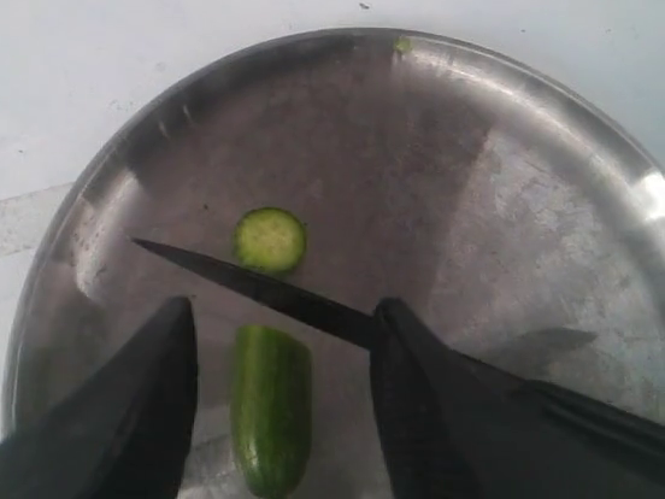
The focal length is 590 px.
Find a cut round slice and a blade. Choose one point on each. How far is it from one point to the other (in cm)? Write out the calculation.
Cut round slice: pixel (271, 238), depth ≈ 19.9 cm
Blade: pixel (256, 286), depth ≈ 20.6 cm
Gap across the image ≈ 1.8 cm
Depth gap = 20.6 − 19.9 = 0.7 cm
Distance = √(gap across the image² + depth gap²) = √(1.8² + 0.7²) = 1.9 cm
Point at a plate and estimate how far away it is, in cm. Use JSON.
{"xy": [545, 199], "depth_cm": 24.0}
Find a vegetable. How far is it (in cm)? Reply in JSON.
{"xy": [271, 403], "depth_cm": 17.0}
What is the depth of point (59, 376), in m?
0.183
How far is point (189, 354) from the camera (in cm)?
10.8
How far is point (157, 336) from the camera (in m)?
0.098
